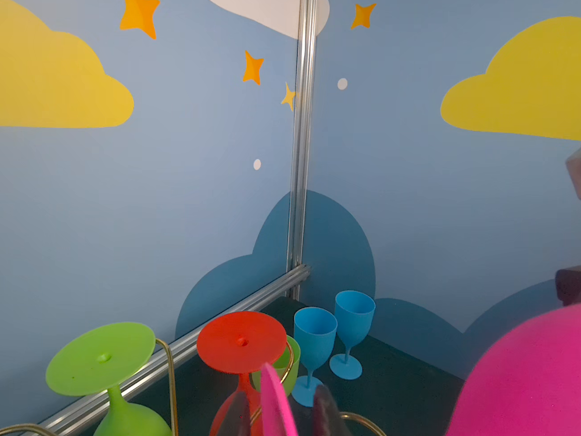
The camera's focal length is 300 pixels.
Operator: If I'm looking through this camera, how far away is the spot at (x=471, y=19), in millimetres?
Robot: 585
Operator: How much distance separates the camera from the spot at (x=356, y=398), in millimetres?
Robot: 614
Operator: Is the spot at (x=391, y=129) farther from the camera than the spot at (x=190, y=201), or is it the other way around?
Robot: spot at (x=391, y=129)
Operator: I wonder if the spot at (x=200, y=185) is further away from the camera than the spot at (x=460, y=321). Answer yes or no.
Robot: no
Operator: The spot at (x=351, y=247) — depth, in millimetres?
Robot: 833
